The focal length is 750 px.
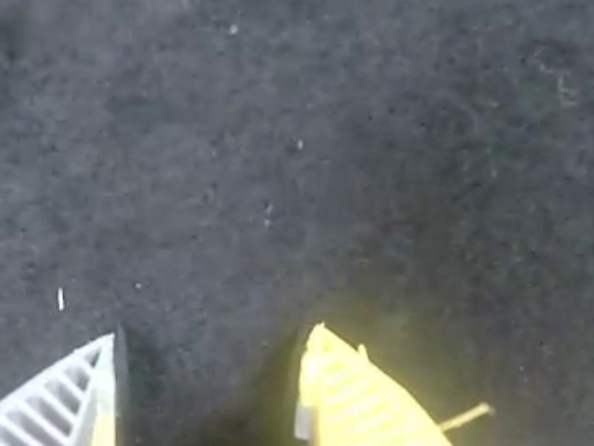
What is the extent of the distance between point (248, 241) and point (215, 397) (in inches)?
1.08

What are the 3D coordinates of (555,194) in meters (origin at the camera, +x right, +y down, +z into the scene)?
(0.043, -0.005, 0.134)

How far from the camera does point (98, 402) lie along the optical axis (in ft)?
0.338

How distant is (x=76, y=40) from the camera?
10.9cm

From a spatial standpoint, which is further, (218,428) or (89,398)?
(218,428)

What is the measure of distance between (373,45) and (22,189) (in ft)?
0.193

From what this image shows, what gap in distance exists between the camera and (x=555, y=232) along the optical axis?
135 mm

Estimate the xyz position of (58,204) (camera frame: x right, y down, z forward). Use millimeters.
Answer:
(-37, -3, 113)

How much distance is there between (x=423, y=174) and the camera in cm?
12.7

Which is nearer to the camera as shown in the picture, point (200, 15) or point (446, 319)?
point (200, 15)

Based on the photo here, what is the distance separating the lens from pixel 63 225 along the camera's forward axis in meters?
0.114

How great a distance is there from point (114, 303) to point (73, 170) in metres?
0.022

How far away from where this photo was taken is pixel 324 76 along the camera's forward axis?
0.120 metres

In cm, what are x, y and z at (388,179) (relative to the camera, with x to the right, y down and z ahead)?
(1.5, -0.7, 12.6)

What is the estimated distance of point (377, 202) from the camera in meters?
0.126

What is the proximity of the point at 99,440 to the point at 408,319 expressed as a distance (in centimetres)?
5.7

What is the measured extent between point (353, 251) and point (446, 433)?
0.129 ft

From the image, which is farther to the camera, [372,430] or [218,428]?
[218,428]

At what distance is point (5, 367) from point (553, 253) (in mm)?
95

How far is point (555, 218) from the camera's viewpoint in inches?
5.30

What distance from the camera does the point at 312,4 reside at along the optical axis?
11.7 centimetres
